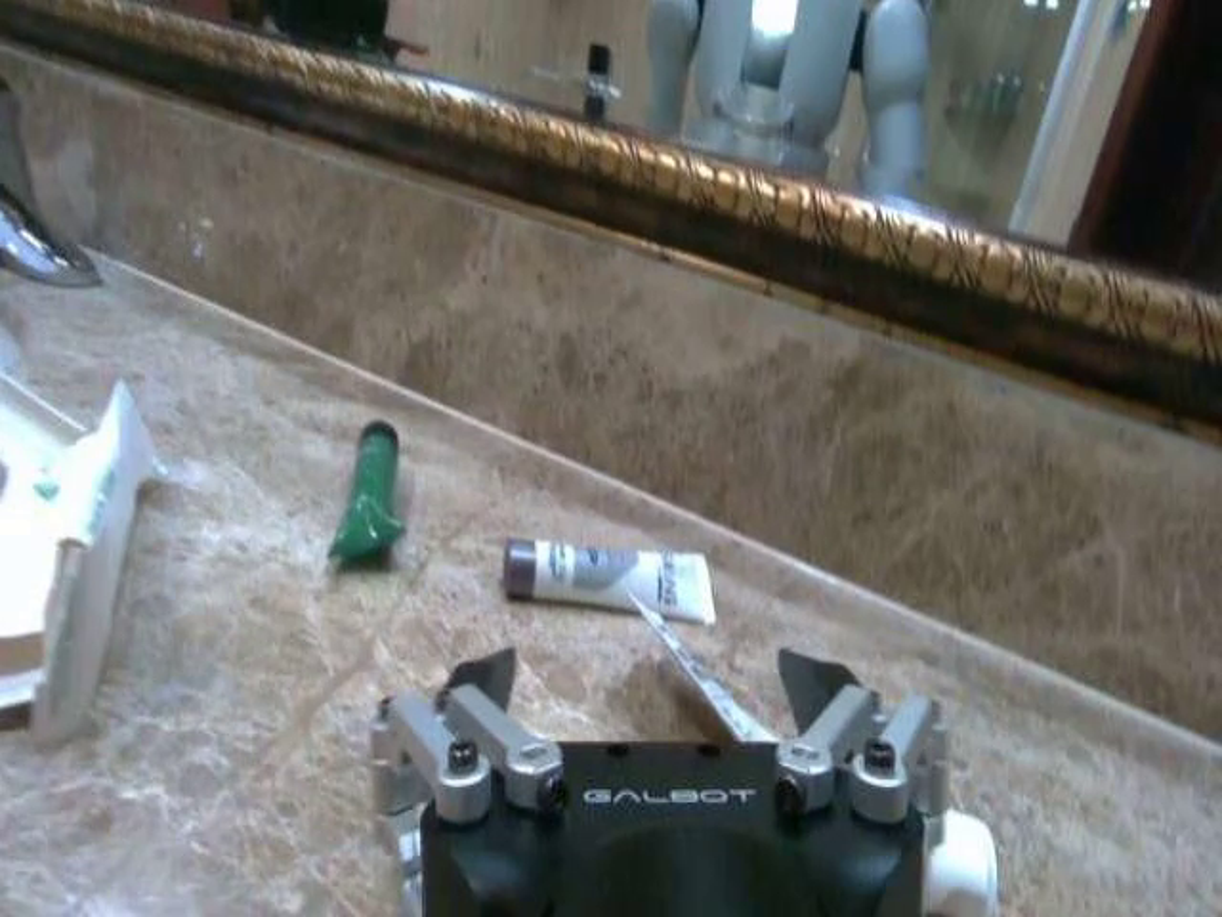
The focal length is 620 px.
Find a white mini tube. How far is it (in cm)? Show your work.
Location: (608, 575)
Opposite edges: (504, 564), (712, 590)
Apparent span = √((712 − 504)² + (590 − 564)²) = 210 px
Real span ≈ 11.6 cm
Depth = focal length × real span / apparent span = 620 × 11.6 / 210 = 34.2 cm
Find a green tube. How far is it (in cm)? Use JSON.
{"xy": [367, 495], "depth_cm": 31.8}
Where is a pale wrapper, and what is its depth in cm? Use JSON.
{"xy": [79, 558], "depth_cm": 19.5}
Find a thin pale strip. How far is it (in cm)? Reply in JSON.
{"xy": [705, 684], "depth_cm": 28.1}
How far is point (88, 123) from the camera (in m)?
0.578
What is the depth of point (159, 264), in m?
0.578
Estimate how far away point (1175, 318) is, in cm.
31.7
